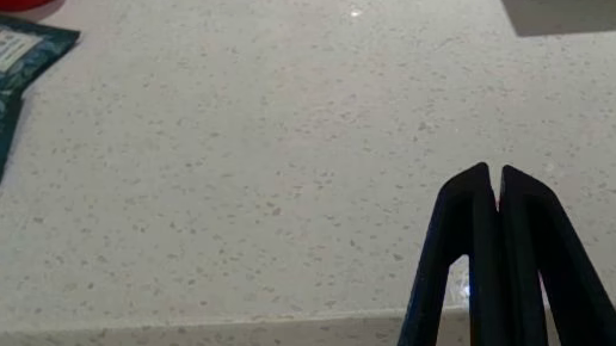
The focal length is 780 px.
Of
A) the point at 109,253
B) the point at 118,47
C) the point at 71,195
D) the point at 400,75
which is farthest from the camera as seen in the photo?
the point at 118,47

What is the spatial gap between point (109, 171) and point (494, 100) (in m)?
0.208

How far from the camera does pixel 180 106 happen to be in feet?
1.491

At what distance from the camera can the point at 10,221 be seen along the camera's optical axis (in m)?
0.389

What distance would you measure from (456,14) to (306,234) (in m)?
0.232

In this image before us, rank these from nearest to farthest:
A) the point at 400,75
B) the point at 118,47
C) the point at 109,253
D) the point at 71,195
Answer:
1. the point at 109,253
2. the point at 71,195
3. the point at 400,75
4. the point at 118,47

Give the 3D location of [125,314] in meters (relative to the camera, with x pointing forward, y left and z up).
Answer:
(0.332, 0.074, -0.059)

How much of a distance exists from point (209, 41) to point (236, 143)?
11.8cm

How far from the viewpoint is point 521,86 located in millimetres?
439

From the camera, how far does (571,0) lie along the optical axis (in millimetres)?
520

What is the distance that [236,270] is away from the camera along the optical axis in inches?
13.51

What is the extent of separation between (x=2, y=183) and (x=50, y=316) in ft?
0.336

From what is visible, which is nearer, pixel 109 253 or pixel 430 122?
pixel 109 253

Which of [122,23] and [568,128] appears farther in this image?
[122,23]

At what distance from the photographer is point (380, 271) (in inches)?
13.04

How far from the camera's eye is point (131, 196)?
1.289ft

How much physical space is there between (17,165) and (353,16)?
0.752ft

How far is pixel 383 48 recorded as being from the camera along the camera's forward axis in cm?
48.9

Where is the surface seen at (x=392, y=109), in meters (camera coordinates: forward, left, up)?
(0.433, -0.048, 0.035)

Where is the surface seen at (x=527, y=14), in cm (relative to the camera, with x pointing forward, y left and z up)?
(50.9, -14.7, 10.6)

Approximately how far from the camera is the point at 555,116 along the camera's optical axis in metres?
0.411

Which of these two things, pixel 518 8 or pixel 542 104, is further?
pixel 518 8

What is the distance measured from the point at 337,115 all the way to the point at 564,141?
12.4 centimetres
